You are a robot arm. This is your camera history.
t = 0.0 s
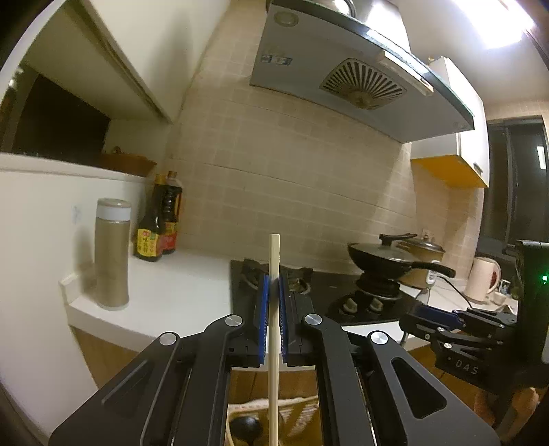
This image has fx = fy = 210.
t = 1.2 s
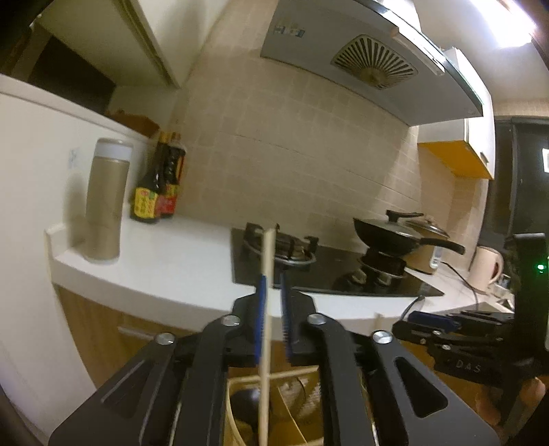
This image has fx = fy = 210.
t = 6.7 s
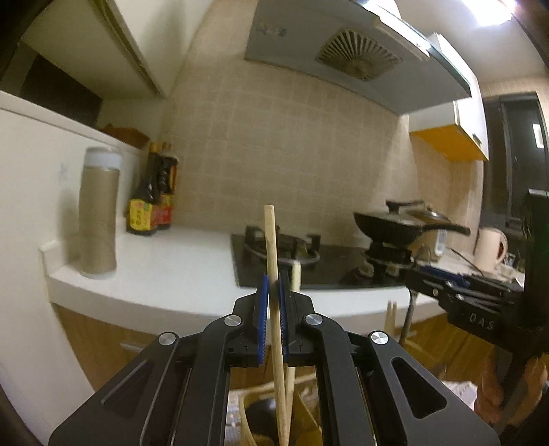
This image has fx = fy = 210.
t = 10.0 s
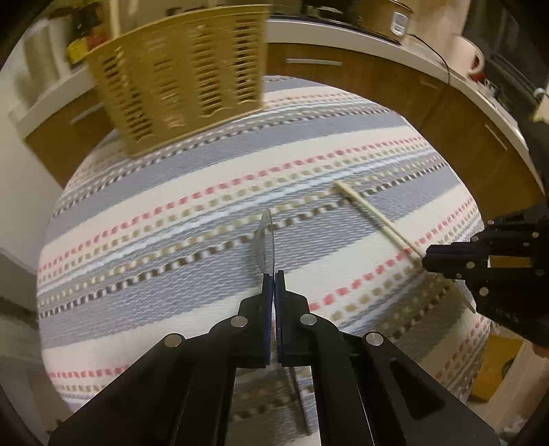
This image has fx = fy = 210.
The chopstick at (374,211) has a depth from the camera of 7.2 inches.
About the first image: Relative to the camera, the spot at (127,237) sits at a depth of 12.4 inches.
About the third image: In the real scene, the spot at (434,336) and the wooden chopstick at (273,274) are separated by 26.6 inches, point to point.
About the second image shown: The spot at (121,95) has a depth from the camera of 23.3 inches.
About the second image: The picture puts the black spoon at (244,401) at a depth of 5.1 inches.
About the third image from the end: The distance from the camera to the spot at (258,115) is 30.6 inches.
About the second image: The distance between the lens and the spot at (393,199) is 39.5 inches.
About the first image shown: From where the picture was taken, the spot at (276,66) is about 24.9 inches away.
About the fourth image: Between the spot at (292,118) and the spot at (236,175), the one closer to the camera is the spot at (236,175).
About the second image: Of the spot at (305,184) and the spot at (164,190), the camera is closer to the spot at (164,190).
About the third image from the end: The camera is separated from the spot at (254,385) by 5.5 inches.
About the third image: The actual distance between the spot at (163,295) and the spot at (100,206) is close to 6.6 inches.
